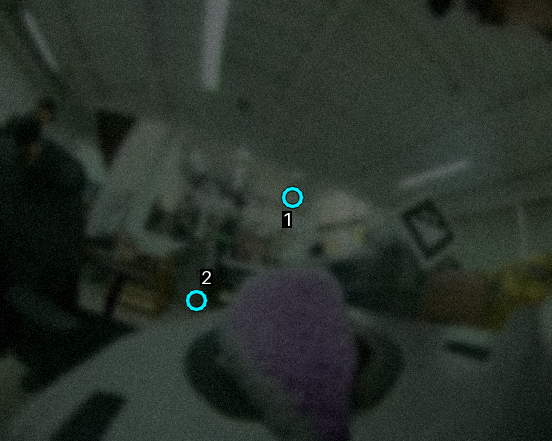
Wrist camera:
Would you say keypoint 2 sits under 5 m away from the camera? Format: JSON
{"estimate": true}
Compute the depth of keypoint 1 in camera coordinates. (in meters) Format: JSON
{"estimate_m": 5.4}
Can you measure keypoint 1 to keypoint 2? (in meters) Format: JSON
{"estimate_m": 4.1}
